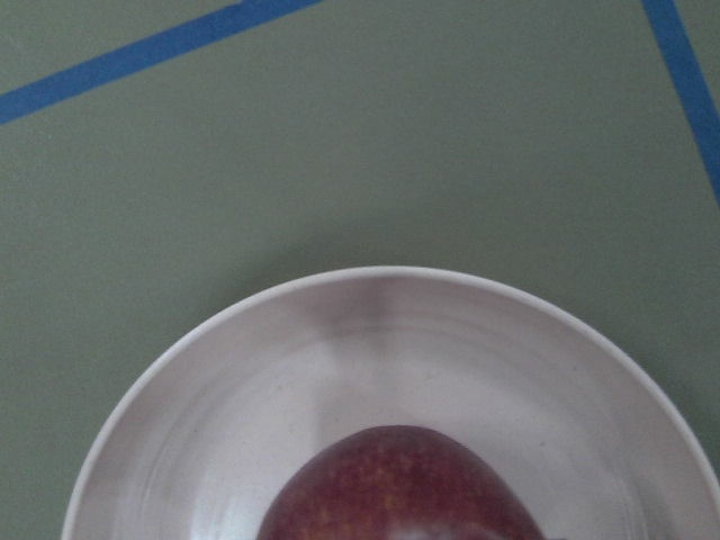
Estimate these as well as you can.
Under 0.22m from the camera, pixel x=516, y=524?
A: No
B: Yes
B
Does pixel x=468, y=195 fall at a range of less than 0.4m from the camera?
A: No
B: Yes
B
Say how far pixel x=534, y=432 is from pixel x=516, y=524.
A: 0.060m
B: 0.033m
A
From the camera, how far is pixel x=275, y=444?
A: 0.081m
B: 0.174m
B
